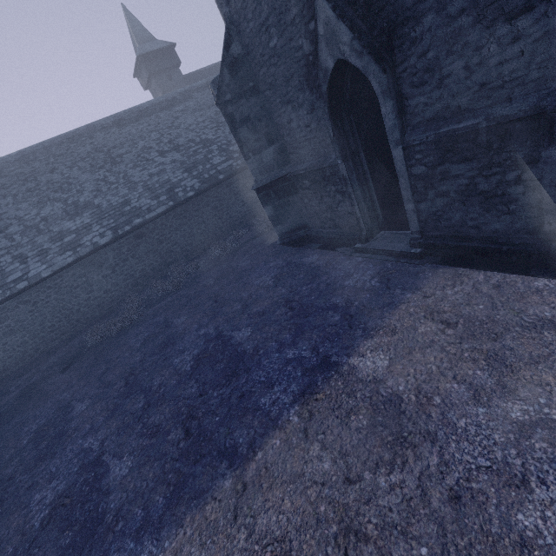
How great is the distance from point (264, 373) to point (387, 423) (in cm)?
238

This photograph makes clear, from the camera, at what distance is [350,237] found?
7742mm

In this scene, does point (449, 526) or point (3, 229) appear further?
point (3, 229)

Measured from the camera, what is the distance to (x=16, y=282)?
1210 cm

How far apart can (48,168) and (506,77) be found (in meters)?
20.1

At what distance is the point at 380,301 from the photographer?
554 cm

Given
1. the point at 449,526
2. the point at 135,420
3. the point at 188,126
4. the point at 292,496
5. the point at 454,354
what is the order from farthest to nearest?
the point at 188,126, the point at 135,420, the point at 454,354, the point at 292,496, the point at 449,526

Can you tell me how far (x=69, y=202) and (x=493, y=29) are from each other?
56.6ft

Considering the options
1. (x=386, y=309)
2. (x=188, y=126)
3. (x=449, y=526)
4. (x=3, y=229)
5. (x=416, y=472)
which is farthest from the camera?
(x=188, y=126)

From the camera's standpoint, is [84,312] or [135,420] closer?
[135,420]

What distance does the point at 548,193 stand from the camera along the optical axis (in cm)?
396

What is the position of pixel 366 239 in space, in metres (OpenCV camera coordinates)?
(2.33, -1.02, 7.36)

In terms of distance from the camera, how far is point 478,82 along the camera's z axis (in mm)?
4051

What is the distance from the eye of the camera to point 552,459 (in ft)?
8.52

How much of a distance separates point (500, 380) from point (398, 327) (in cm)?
158

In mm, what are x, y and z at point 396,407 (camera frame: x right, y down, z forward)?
(1552, 1689, 3639)

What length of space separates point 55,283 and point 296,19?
13818 millimetres

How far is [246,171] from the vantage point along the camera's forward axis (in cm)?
1636

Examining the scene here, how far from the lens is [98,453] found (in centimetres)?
544

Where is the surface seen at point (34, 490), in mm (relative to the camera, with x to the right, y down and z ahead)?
(-4688, 4086, 5348)

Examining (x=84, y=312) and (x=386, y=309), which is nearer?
(x=386, y=309)

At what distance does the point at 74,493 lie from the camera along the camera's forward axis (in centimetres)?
484

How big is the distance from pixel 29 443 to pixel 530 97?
11916 millimetres
